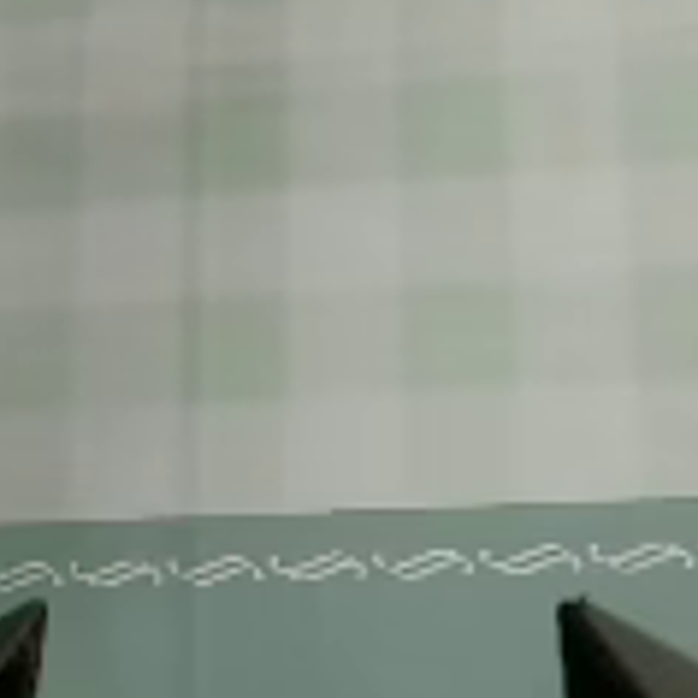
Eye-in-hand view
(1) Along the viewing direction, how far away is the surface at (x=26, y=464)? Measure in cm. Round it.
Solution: 48 centimeters from the camera.
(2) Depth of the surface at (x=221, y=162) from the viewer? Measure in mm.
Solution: 497 millimeters or so.
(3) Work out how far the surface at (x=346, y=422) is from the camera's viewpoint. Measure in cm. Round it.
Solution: Maybe 46 centimeters.
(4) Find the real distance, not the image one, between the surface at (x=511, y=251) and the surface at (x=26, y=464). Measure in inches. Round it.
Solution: Roughly 7 inches.
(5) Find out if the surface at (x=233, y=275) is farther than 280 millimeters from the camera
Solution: Yes.
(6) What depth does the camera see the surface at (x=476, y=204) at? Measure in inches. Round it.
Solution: About 19 inches.
